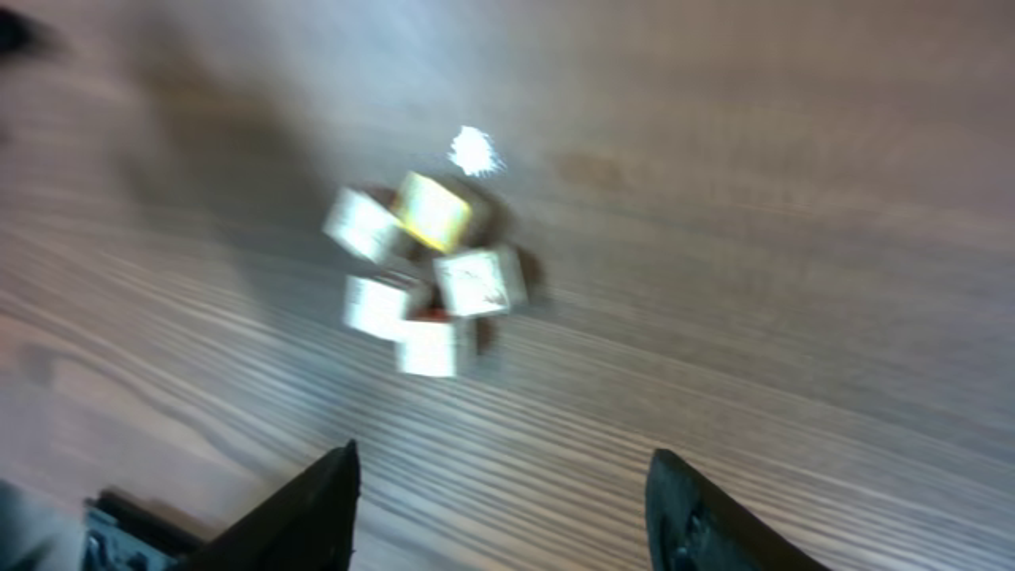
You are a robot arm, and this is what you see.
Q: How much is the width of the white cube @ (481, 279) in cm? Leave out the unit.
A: 4
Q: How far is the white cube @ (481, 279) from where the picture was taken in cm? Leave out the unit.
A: 26
